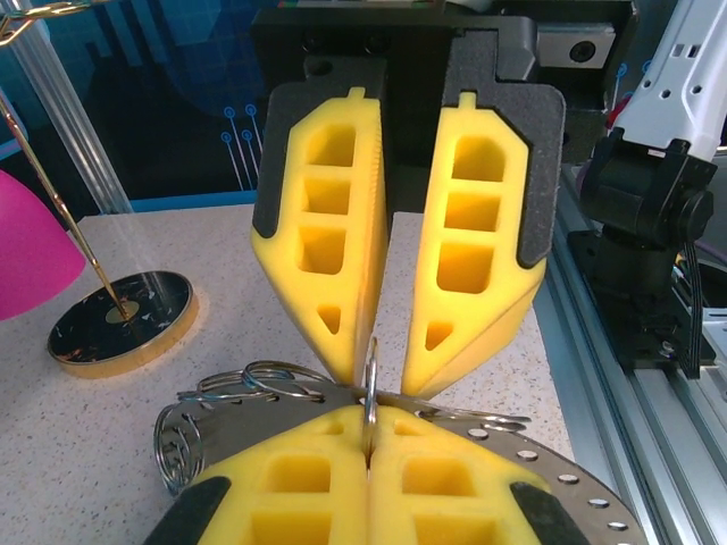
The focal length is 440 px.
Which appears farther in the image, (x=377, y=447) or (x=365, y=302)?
(x=365, y=302)

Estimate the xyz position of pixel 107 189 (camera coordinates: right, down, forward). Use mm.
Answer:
(-458, -148, 785)

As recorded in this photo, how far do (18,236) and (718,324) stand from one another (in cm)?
54.3

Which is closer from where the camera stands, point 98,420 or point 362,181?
point 362,181

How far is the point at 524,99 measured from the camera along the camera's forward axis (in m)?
0.096

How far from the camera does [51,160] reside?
2.336ft

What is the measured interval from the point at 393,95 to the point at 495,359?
309mm

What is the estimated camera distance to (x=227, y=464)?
6.9 centimetres

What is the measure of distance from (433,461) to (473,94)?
0.252 feet

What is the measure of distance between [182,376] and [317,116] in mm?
385

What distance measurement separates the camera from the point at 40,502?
13.19 inches

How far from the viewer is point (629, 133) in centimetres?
33.7

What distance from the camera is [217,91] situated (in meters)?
0.685

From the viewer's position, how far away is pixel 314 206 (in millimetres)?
102

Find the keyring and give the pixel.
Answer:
(370,411)

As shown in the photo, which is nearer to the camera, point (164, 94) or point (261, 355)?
point (261, 355)

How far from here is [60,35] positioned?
2.175 feet

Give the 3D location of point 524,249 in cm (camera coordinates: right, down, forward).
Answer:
(3.2, -0.5, 8.8)
